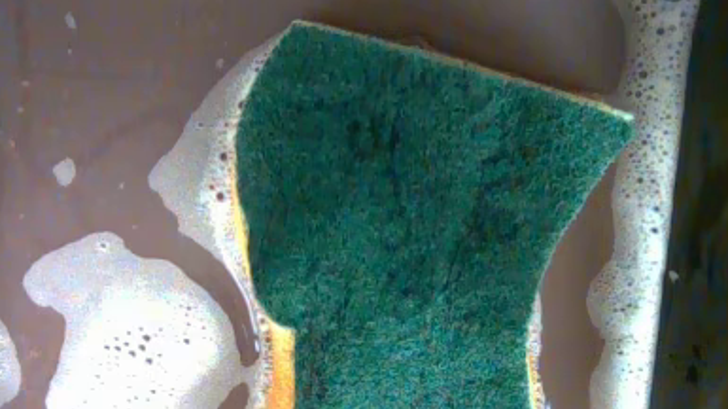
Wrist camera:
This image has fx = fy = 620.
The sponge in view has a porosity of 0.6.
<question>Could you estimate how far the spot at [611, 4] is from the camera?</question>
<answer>Depth: 12.7 centimeters.</answer>
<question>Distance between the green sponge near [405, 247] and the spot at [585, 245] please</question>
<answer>It's about 5.0 centimeters.</answer>
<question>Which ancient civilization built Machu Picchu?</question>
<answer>The Inca</answer>
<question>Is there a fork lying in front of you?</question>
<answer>No, there is no fork in view.</answer>
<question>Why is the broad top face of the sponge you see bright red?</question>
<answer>It isn't red; it's dark green.</answer>
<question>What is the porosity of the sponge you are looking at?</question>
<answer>0.6</answer>
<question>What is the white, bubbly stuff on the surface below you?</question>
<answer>Foam, like soap suds</answer>
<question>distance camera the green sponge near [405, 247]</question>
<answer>Around 11.1 centimeters.</answer>
